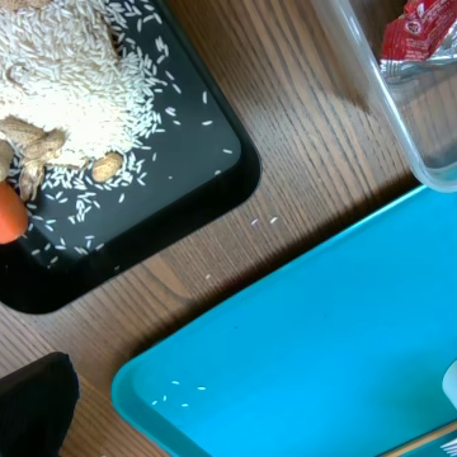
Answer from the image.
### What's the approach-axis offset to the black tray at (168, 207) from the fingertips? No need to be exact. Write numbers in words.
one hundred eighty-eight millimetres

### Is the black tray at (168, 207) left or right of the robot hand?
left

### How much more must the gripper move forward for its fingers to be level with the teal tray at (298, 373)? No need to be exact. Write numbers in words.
two hundred one millimetres

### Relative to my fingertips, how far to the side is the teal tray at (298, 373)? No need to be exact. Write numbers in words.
right twenty-three millimetres

